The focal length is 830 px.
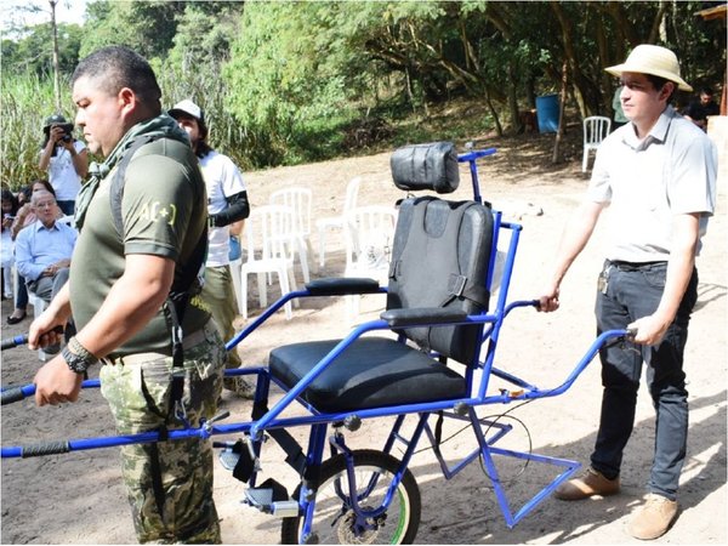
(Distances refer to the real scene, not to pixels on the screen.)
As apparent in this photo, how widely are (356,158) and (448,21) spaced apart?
12.3ft

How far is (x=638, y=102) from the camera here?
3264 mm

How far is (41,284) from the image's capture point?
6891 millimetres

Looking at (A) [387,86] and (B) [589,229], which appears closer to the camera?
(B) [589,229]

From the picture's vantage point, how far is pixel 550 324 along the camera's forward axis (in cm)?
651

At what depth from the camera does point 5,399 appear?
2.21m

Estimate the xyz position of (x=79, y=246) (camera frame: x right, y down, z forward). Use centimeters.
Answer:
(-81, -7, 236)

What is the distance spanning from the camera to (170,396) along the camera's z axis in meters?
2.40

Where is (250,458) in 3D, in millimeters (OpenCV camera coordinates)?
(-364, 594, 2668)

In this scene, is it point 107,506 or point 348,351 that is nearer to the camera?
point 348,351

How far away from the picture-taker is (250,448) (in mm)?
2652

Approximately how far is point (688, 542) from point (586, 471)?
27.4 inches

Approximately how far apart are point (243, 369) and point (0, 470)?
2023 mm

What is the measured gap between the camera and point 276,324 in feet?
23.8

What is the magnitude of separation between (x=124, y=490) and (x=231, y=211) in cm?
174

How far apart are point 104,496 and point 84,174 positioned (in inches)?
217

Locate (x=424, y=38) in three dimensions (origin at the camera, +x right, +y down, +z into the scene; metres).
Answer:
(1.30, -5.08, 17.98)

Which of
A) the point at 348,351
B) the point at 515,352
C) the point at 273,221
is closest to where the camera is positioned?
the point at 348,351

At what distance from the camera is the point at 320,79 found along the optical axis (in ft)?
62.3

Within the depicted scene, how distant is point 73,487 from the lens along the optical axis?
424 cm

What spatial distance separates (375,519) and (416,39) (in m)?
16.1

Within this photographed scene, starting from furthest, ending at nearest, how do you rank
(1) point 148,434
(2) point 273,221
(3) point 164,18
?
(3) point 164,18 > (2) point 273,221 > (1) point 148,434

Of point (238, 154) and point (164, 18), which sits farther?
point (164, 18)
